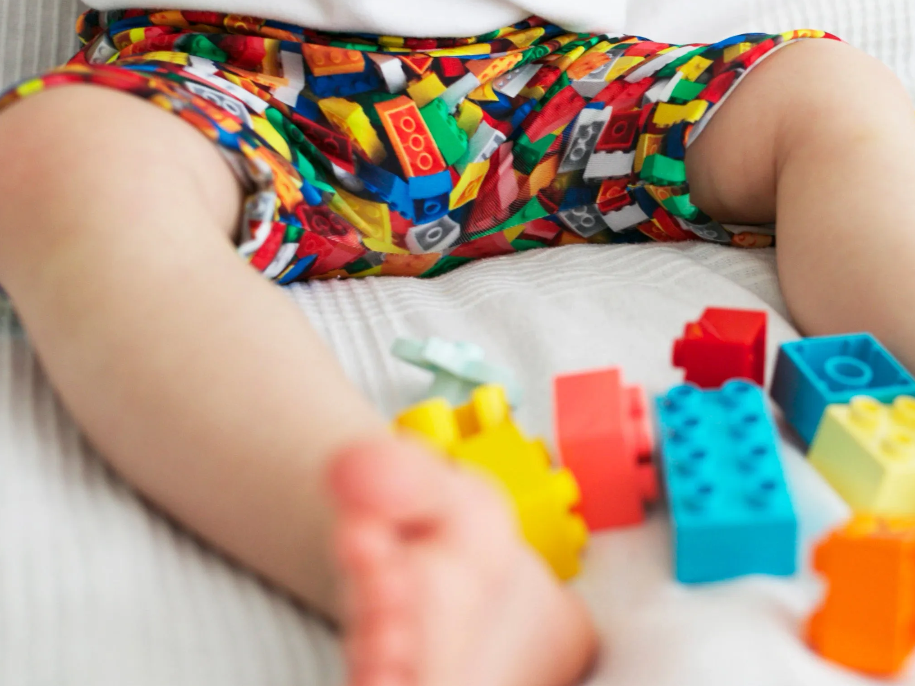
Give me the longest visible dimension of the yellow building block at [509, 468]. Measure in mm. Just the number. 55
depth from camera for the orange building block at [870, 594]
Measure in mm. Just the number. 430
Can you estimate how far the pale yellow block at [891, 459] is from the plastic toy block at [725, 485]? Measure in mm. Just the number. 50
need width of the plastic toy block at [725, 485]
Measure in mm. Just the number. 31
Estimate the distance between the camera and the pale yellow block at [891, 459]. Measure in mm. Just the number. 490
